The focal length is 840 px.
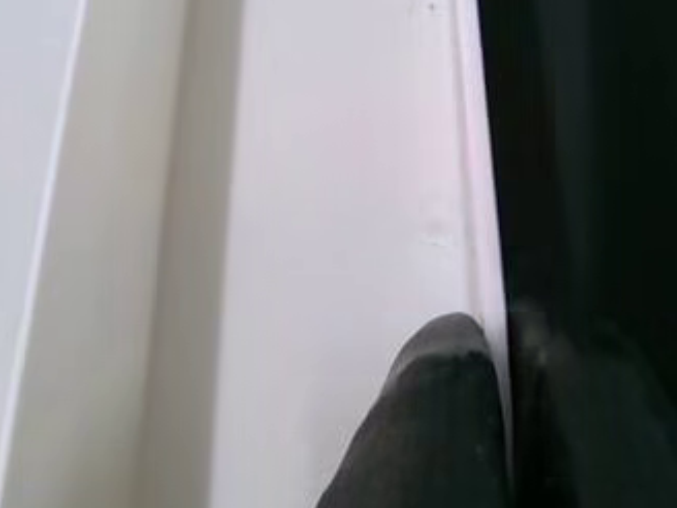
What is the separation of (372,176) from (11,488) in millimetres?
63

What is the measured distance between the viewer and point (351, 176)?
12.5 cm

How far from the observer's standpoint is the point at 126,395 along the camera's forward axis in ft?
0.388

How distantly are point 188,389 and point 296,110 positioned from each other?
4.7 cm

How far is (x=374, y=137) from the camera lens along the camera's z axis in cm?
12.7

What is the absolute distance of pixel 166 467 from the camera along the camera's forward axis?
4.42 inches

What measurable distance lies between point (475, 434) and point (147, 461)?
6.0 cm

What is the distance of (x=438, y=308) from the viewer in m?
0.109

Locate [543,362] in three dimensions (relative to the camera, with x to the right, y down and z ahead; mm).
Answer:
(19, 10, 75)

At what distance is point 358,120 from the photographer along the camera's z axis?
0.130 metres

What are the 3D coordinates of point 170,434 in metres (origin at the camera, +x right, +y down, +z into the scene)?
(-0.022, 0.024, 0.114)

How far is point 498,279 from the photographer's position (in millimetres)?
105

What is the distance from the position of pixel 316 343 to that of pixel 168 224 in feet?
0.111

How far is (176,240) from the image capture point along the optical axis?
131 mm

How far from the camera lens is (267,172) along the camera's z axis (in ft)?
0.430

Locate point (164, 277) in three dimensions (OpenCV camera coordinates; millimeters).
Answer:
(-26, 4, 129)
